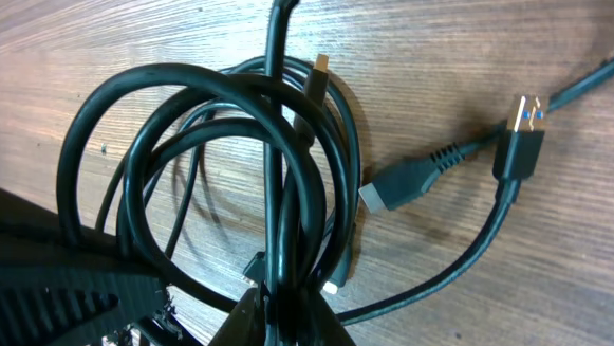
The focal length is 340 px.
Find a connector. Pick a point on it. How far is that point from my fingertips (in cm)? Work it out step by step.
Where the fingertips would meet: at (283, 305), depth: about 9.5 cm
Connector: at (518, 148), depth: about 12.1 cm
Forward = object depth - fingertip depth = 12.1 - 9.5 = 2.6 cm
Right of the fingertips: about 8.4 cm
Down from the fingertips: about -4.6 cm
Total distance = sqrt(forward^2 + right^2 + down^2) = sqrt(2.6^2 + 8.4^2 + (-4.6)^2) = 9.9 cm
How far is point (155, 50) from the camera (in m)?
0.266
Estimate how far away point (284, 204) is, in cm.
9.6
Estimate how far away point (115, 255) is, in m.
0.118
